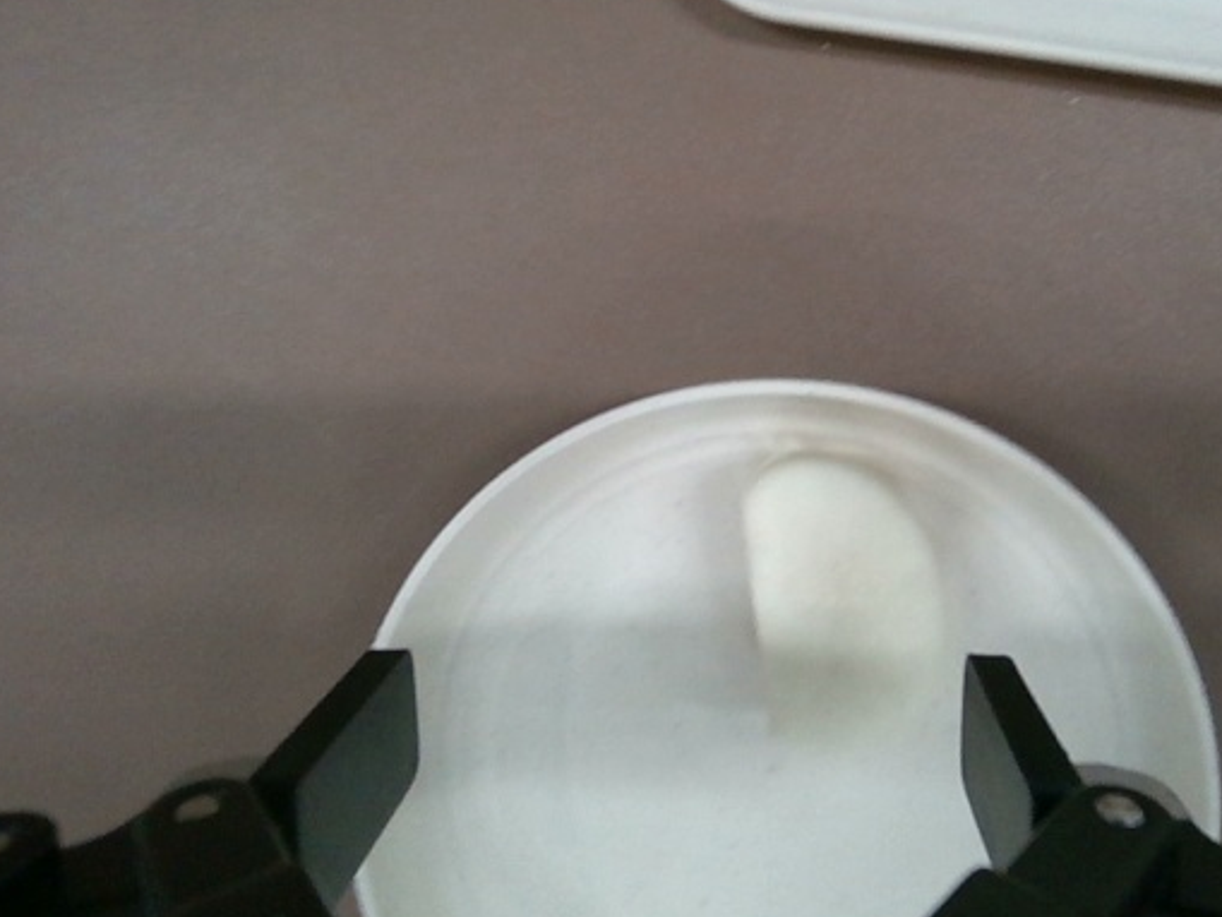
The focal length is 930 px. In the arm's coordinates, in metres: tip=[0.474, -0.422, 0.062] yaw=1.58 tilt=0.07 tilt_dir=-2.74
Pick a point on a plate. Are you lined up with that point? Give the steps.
Plate: pixel (608, 778)
Going straight down, the gripper lands at: (713, 605)
Gap right in the image ≈ -0.027 m
Gap up in the image ≈ -0.045 m
Image right, in the arm's axes = (cos(yaw), sin(yaw)) = (cos(1.58), sin(1.58)) = (-0.009, 1.000)
Image up, in the arm's axes = (-sin(yaw), cos(yaw)) = (-1.000, -0.009)
Move = gap right × image right + gap up × image up = -0.027 × (-0.009, 1.000) + (-0.045) × (-1.000, -0.009) = (0.045, -0.027) m
Goal = tip + move = (0.474, -0.422) + (0.045, -0.027) = (0.519, -0.449) m
Length of the move = √(0.045² + (-0.027)²) = 0.052 m
Lined up (within 0.02 m)? 0.052 ≥ 0.02, so no
